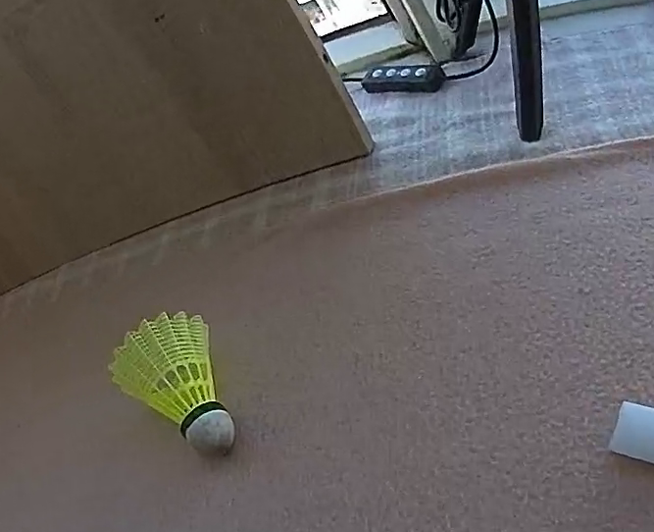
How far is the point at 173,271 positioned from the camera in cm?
44.8

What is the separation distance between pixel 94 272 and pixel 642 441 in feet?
1.519

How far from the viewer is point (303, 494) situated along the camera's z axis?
269mm

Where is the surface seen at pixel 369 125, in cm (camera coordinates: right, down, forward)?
(3.1, -10.7, 44.6)

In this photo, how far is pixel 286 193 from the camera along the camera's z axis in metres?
0.439

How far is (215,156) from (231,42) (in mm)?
96

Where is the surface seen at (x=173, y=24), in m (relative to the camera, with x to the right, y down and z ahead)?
(-0.100, -0.170, 0.383)

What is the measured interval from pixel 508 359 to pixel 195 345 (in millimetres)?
169

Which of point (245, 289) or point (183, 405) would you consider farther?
point (245, 289)

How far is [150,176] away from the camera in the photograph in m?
0.475

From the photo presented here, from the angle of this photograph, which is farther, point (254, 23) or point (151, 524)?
point (254, 23)

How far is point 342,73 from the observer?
20.03 inches

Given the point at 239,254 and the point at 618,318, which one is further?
the point at 239,254

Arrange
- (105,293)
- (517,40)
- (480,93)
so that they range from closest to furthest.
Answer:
(517,40) → (480,93) → (105,293)

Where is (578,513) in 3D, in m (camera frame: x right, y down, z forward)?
(0.098, 0.089, 0.203)

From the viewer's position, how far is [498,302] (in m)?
0.286

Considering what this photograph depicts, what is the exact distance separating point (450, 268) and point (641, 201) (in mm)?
109

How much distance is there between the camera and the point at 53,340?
1.595ft

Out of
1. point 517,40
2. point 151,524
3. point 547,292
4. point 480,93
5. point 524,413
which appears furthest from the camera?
point 480,93

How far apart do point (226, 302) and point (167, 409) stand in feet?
0.316

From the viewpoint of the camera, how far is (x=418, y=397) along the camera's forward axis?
10.80 inches

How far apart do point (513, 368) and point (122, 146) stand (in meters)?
0.346

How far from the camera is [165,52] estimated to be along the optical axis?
399 mm
